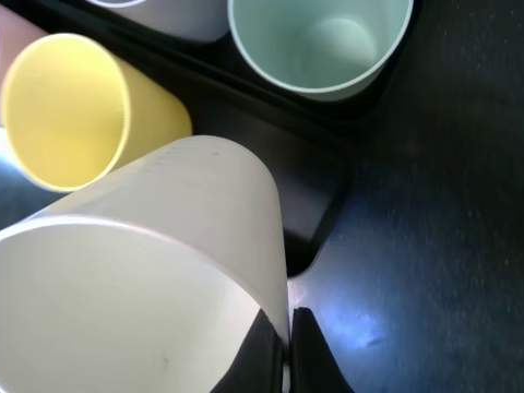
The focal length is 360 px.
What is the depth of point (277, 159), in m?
0.227
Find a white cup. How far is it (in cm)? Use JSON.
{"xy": [112, 293], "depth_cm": 12.3}
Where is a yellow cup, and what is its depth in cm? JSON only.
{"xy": [87, 115], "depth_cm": 19.9}
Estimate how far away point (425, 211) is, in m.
0.211
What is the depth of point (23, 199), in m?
0.271
